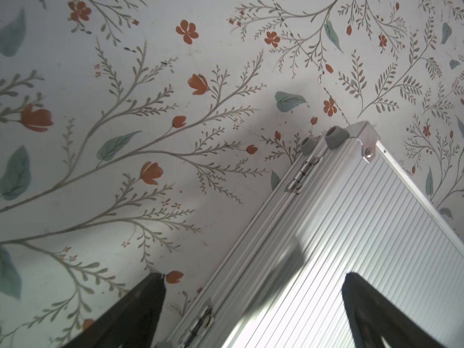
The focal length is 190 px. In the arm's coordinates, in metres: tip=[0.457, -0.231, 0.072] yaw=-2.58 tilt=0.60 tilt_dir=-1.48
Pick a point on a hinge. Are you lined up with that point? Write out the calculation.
Hinge: pixel (296, 184)
Going straight down, the gripper lands at: (246, 262)
Offset right in the picture ≈ 0.038 m
Offset up in the picture ≈ 0.045 m
Picture right, in the arm's axes = (cos(yaw), sin(yaw)) = (cos(-2.58), sin(-2.58)) = (-0.846, -0.533)
Picture up, in the arm's axes = (-sin(yaw), cos(yaw)) = (0.533, -0.846)
Move = offset right × picture right + offset up × picture up = 0.038 × (-0.846, -0.533) + 0.045 × (0.533, -0.846) = (-0.008, -0.058) m
Target = tip + move = (0.457, -0.231) + (-0.008, -0.058) = (0.449, -0.289) m
Distance to move = √((-0.008)² + (-0.058)²) = 0.059 m
Lined up (within 0.02 m)? 0.059 ≥ 0.02, so no
